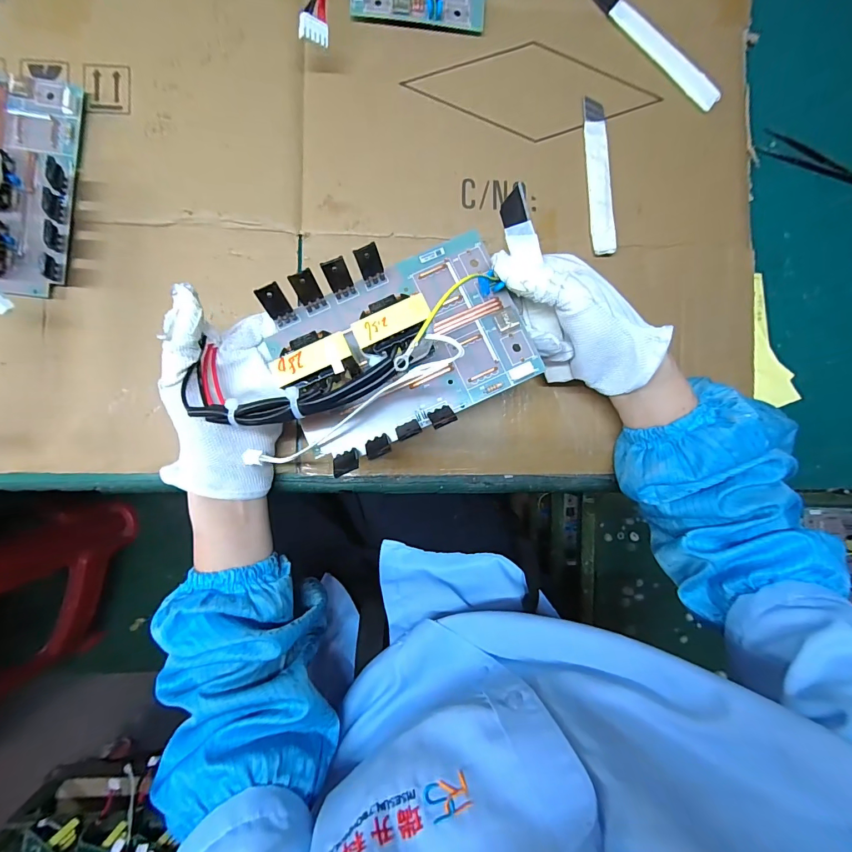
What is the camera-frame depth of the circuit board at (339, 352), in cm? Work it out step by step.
Edge pixels: (187, 414), (491, 267)
Physical size across the line of sight ≈ 21.1 cm
Apparent size = √((491 - 187)² + (414 - 267)²) = 338 px
Focal length ≈ 400 px
Distance = focal length × physical size / apparent size = 400 × 21.1 / 338 = 25.0 cm
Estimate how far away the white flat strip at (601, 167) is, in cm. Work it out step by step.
Edge pixels: (594, 100), (605, 256)
Physical size across the line of sight ≈ 13.5 cm
Apparent size = √((605 - 594)² + (256 - 100)²) = 156 px
Distance = focal length × physical size / apparent size = 400 × 13.5 / 156 = 34.6 cm
